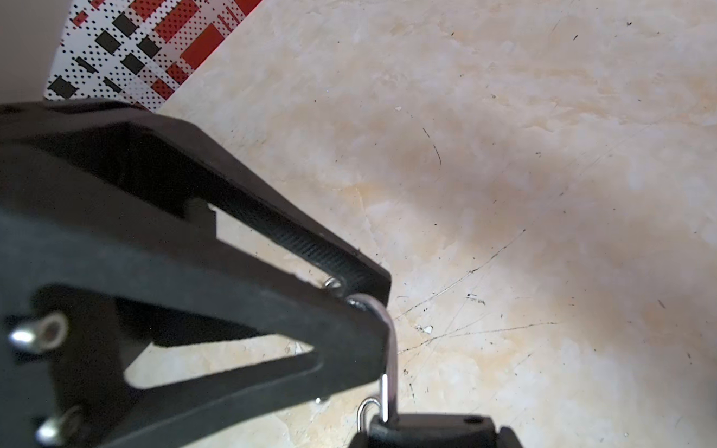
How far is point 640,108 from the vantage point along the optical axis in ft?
0.911

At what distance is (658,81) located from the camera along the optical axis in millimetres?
279

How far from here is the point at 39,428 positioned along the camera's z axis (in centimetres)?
8.1

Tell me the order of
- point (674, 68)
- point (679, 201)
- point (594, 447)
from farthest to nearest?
point (674, 68), point (679, 201), point (594, 447)

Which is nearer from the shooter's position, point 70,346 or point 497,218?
point 70,346

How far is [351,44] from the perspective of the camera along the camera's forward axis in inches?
18.37

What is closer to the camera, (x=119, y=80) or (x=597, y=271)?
(x=597, y=271)

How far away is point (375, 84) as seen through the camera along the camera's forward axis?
42.2cm

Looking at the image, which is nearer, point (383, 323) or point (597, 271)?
point (383, 323)

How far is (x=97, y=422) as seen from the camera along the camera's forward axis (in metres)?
0.088

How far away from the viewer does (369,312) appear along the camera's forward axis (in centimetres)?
9.7

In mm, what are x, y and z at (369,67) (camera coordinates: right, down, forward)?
(17, -167, 437)

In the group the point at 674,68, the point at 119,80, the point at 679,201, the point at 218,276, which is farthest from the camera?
the point at 119,80

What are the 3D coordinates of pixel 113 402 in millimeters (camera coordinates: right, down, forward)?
(-54, 38, 92)

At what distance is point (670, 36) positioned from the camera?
0.954 feet

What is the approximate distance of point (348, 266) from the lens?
0.364 feet

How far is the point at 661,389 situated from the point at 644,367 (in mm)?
15

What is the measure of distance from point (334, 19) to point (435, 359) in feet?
1.383

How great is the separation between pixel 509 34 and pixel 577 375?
1.044ft

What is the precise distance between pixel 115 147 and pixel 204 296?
0.052m

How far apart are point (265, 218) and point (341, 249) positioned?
0.023 m

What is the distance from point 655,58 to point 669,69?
1.6 cm

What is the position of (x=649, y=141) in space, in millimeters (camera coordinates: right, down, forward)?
(237, -64, 264)
